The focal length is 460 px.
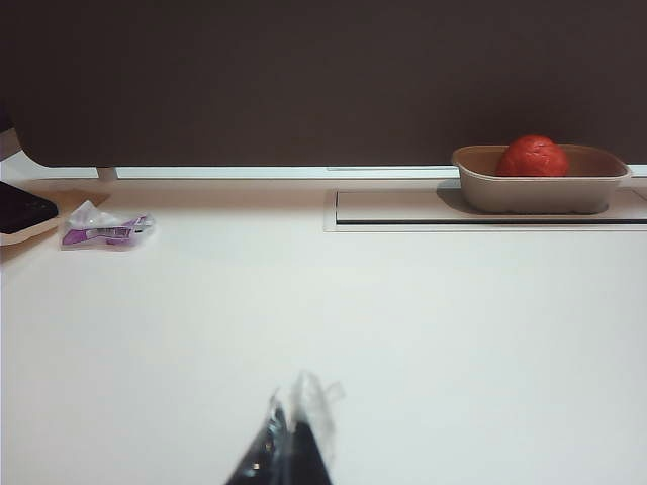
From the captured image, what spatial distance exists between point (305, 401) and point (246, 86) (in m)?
0.40

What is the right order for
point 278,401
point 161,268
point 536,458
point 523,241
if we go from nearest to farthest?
point 536,458 → point 278,401 → point 161,268 → point 523,241

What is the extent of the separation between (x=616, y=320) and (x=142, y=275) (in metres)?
0.41

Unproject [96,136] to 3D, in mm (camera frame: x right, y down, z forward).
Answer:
(-306, -139, 600)

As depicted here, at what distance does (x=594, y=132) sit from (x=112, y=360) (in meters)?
0.59

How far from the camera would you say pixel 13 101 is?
0.58m

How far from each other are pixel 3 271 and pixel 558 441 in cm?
48.2

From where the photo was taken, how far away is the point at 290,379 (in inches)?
12.32

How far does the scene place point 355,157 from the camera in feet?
1.99

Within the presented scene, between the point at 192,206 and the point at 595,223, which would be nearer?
the point at 595,223

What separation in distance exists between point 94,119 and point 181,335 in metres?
0.38

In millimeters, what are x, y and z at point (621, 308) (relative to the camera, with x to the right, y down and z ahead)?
(235, 53, 375)

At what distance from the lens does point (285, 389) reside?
1.000 ft

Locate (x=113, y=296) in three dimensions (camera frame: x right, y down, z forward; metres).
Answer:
(-0.189, 0.046, 0.399)

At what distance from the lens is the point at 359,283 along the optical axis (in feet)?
1.35

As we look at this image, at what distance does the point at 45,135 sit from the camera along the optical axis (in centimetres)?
60.1

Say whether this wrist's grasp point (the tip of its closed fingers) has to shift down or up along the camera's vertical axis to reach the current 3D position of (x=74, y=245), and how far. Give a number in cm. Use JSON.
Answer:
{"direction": "up", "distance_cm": 3.7}

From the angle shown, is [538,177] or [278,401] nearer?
[278,401]

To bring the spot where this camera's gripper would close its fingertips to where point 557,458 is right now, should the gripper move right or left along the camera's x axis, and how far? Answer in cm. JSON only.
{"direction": "right", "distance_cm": 13.5}

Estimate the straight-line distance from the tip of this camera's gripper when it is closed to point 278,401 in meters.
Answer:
0.21

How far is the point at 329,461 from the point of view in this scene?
0.26 meters

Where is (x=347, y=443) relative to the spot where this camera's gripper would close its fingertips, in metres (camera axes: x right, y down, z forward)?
(0.018, 0.079, 0.174)

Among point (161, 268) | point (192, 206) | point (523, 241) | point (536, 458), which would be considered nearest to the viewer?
point (536, 458)

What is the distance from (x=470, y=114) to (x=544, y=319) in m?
0.30

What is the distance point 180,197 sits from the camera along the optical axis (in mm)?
585

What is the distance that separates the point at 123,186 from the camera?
0.62m

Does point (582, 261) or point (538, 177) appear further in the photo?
point (538, 177)
